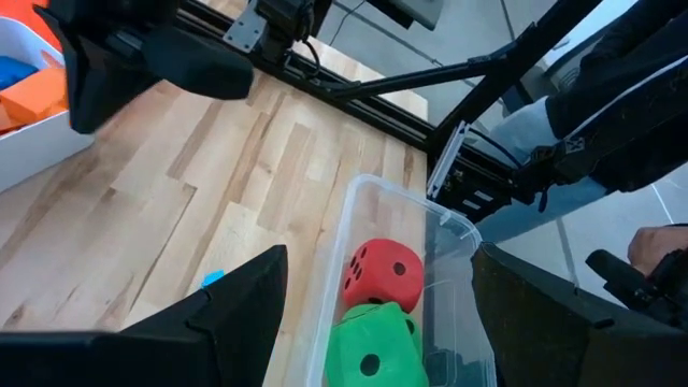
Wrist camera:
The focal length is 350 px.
For a straight-on approach to the red block at column 383, row 278, what lateral and vertical repositioning does the gripper need first? A rough figure will do. Spell it out. Answer: right thirty-four millimetres, down one hundred eighty-seven millimetres
How much more forward travel do the fingers need to be level with the green die at column 373, row 359? A rough figure will do. Spell it out. Answer: one hundred thirty-four millimetres
What advance is still needed to bring the fingertips level with the red block at column 383, row 278? A rough figure will do. Spell it out. Answer: two hundred seventy-five millimetres
